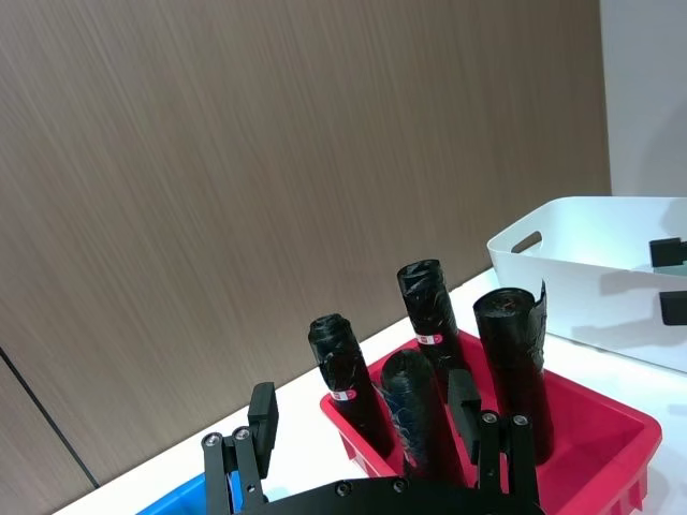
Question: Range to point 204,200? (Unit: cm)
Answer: 51.1 cm

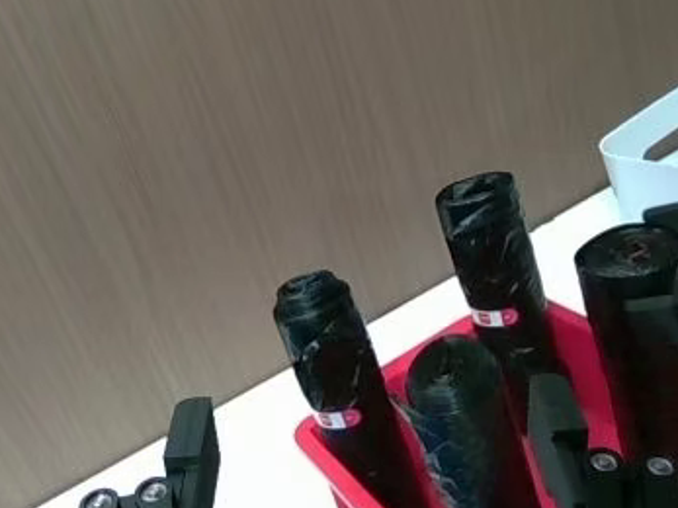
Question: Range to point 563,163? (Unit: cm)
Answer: 71.0 cm

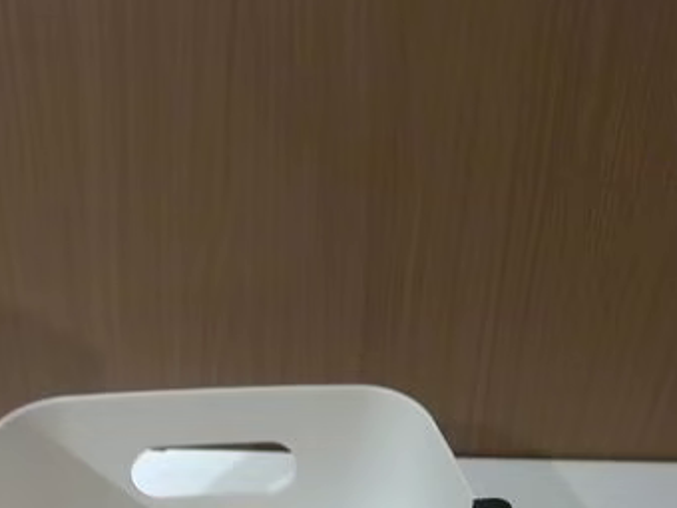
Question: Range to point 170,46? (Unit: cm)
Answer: 40.5 cm

